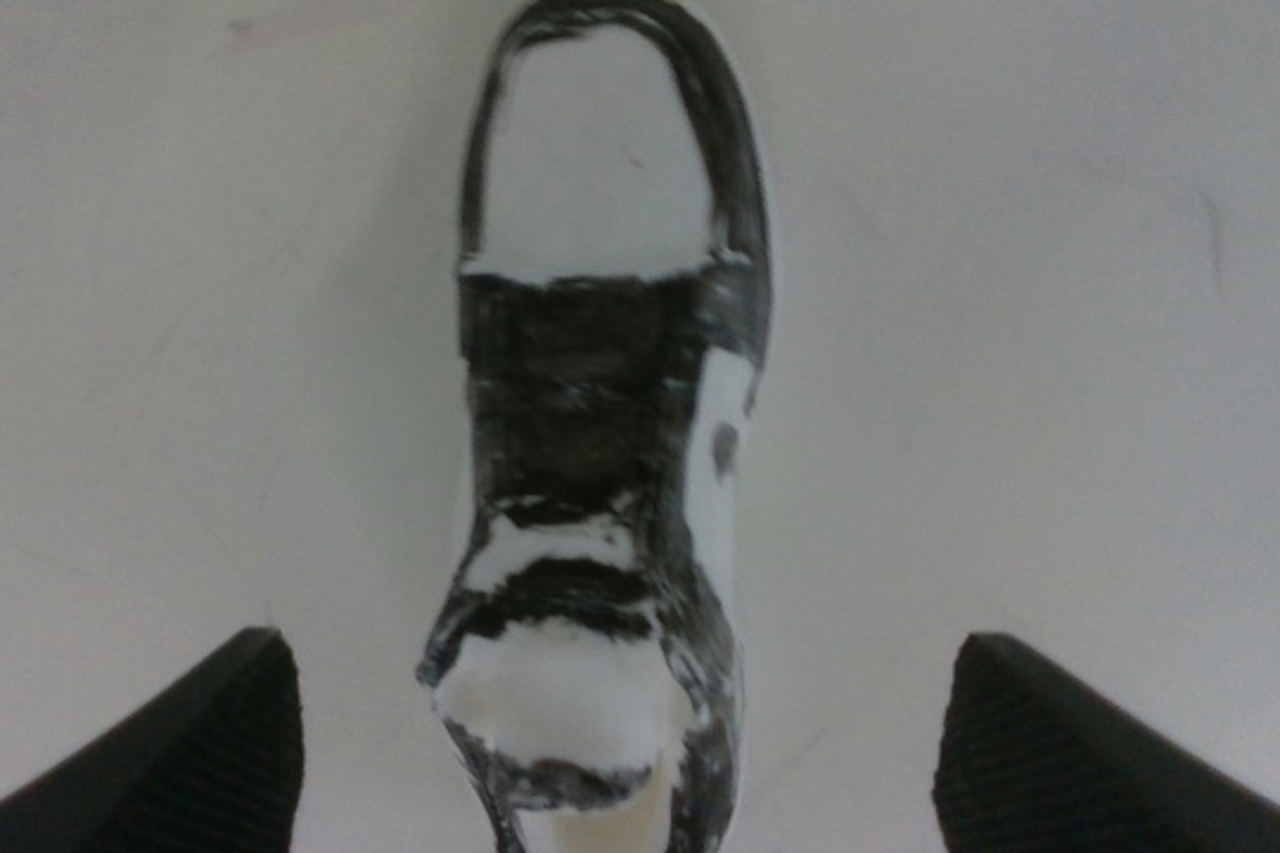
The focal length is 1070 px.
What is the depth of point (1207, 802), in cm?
8.2
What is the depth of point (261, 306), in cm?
23.2
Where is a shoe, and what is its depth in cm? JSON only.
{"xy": [577, 674], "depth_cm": 16.8}
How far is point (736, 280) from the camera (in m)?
0.188
